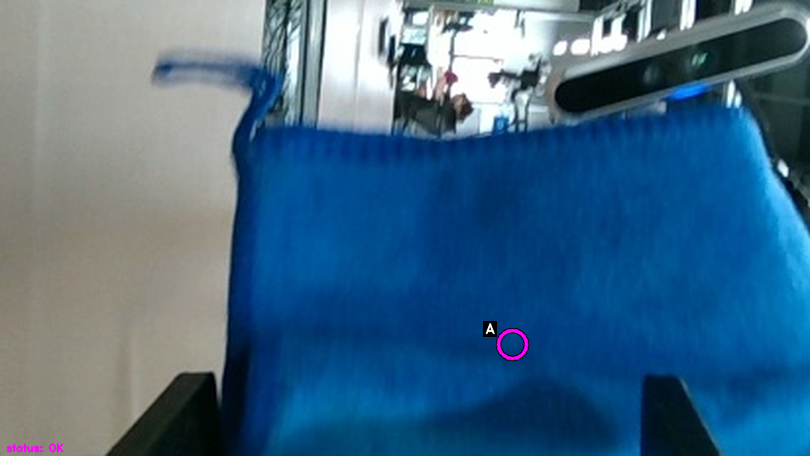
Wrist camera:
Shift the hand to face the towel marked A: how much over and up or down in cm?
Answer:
Right 1.8 cm, up 1.7 cm.
